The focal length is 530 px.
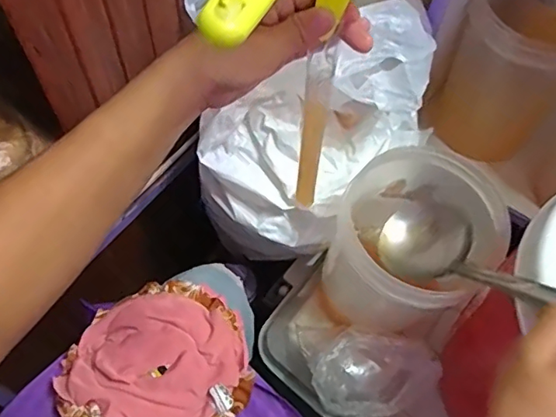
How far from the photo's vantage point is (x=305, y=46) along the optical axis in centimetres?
33.9

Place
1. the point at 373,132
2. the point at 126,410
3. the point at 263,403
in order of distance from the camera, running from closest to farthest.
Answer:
the point at 126,410, the point at 263,403, the point at 373,132

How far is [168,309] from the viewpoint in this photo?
520 millimetres

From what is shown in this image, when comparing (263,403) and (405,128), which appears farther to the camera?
(405,128)

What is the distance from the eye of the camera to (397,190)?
627 mm

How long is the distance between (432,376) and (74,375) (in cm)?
39.2

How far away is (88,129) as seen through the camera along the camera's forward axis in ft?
1.076

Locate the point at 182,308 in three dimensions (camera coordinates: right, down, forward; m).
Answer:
(-0.094, 0.099, 0.523)

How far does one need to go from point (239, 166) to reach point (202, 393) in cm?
26.0

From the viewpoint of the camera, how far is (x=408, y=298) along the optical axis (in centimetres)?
52.4

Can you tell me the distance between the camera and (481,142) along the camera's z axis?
0.762 m

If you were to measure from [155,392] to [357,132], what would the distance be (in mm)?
380

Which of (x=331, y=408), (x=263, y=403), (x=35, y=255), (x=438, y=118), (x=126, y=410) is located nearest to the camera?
(x=35, y=255)

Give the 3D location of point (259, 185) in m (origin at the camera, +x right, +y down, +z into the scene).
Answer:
(-0.022, -0.026, 0.625)

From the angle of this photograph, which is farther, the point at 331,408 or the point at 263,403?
the point at 331,408

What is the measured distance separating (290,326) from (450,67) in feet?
1.326

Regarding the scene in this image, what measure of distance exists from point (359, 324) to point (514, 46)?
37.6 centimetres

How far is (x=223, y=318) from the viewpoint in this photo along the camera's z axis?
51.4 centimetres

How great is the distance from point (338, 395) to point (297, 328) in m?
0.095

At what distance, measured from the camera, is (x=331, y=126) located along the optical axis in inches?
26.12

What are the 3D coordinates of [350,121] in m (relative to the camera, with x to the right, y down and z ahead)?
(0.089, -0.107, 0.658)

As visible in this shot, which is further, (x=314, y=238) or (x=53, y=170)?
(x=314, y=238)

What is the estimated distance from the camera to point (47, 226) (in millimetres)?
320
